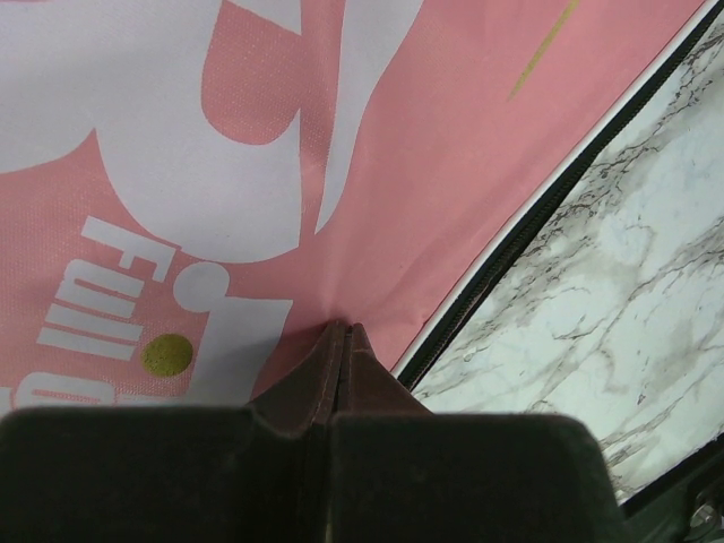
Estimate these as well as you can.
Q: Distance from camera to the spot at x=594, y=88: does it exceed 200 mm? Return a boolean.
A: False
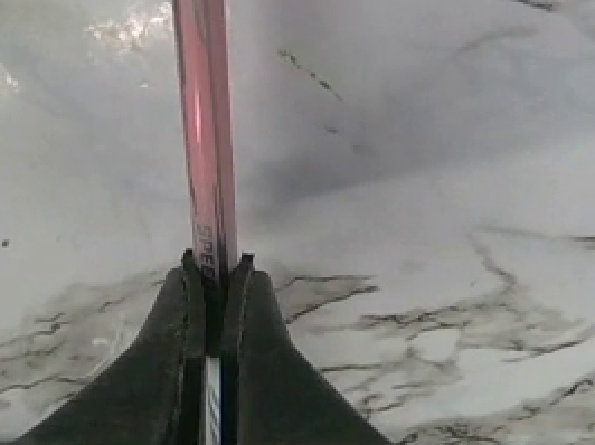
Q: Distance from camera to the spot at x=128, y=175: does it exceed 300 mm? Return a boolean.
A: False
